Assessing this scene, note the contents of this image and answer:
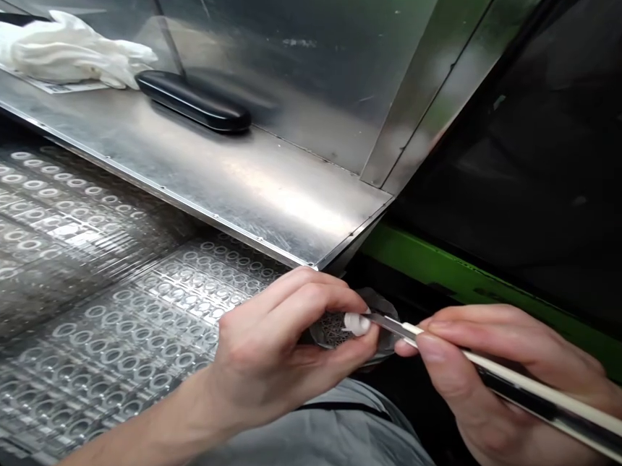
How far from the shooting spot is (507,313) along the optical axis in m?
0.089

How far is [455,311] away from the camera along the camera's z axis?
0.341 ft

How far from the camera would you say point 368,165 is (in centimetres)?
24.5

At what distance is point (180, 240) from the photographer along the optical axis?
0.606m

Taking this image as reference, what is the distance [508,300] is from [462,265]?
19.3 cm

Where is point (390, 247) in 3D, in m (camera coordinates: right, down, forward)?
(0.214, 0.052, 0.575)

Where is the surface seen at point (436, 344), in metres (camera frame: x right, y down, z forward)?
(0.058, 0.069, 0.091)

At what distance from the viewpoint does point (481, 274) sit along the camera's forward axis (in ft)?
1.434

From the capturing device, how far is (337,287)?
0.120 m

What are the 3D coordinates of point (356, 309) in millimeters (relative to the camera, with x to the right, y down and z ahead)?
(27, 61, 129)

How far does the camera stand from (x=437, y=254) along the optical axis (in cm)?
47.1

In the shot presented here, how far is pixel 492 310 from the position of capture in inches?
3.65

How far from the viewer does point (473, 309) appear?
9.9cm
